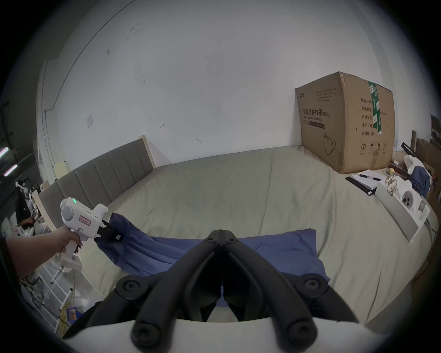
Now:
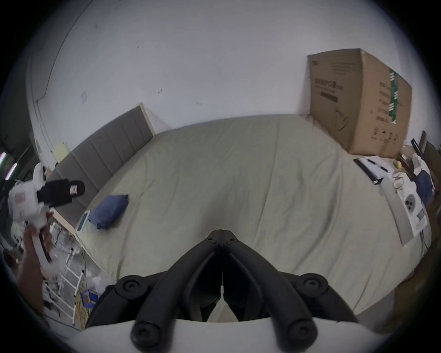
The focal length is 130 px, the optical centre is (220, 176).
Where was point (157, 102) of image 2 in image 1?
[159, 136]
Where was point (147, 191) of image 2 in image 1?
[146, 217]
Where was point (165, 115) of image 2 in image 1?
[166, 149]
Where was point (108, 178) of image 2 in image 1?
[107, 203]
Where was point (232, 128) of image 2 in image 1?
[229, 163]
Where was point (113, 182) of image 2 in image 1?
[111, 207]
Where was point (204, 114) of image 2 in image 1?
[203, 150]
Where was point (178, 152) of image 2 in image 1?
[178, 184]
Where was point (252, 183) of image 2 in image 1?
[248, 209]
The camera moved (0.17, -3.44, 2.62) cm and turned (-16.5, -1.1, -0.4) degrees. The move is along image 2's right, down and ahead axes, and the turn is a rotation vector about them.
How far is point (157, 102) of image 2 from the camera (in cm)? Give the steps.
Match in image 1: (159, 136)
Lens distortion: too large to triangulate
Depth ≈ 102.1 cm
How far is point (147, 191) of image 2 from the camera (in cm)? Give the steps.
Match in image 1: (146, 217)
Lens distortion: too large to triangulate
Depth ≈ 51.5 cm
